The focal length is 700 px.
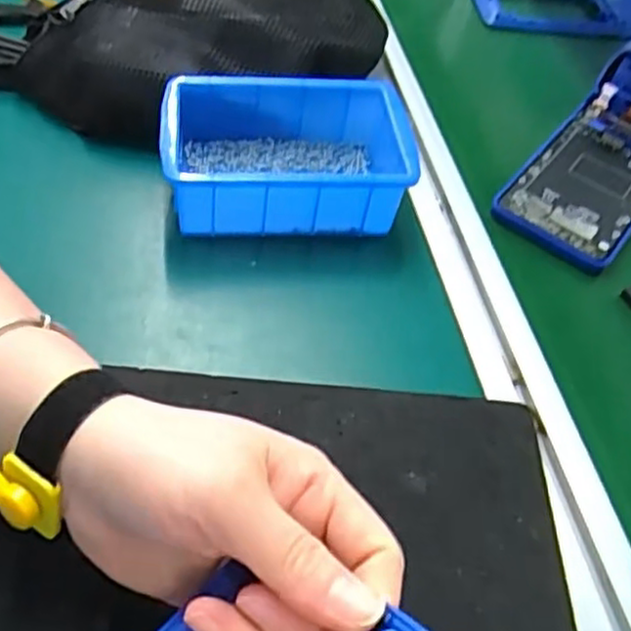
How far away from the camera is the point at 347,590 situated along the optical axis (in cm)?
22.2

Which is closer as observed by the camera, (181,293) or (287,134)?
(181,293)

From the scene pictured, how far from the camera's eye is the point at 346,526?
0.243m

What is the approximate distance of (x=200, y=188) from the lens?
37.6 centimetres

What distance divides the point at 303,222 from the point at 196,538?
0.230 m

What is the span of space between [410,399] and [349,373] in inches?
1.30

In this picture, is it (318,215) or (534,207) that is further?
(534,207)

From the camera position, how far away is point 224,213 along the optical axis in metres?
0.399

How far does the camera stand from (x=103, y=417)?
0.243 meters

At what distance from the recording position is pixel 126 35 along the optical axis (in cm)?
44.1

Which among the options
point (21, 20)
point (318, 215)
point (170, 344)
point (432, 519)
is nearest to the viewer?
point (432, 519)

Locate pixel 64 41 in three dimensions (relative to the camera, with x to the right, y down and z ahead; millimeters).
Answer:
(-166, -182, 440)

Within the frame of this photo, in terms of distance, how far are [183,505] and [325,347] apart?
16.7cm

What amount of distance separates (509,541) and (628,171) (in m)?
0.304

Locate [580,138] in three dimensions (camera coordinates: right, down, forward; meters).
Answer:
(0.195, -0.131, 0.517)

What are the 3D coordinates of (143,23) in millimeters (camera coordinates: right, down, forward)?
(-116, -196, 449)

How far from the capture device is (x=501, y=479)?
0.338m

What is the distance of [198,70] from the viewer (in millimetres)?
435

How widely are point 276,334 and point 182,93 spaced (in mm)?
169

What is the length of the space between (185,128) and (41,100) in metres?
0.104

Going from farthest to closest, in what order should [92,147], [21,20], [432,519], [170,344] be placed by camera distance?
[21,20]
[92,147]
[170,344]
[432,519]

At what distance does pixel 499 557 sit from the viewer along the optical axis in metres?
0.316
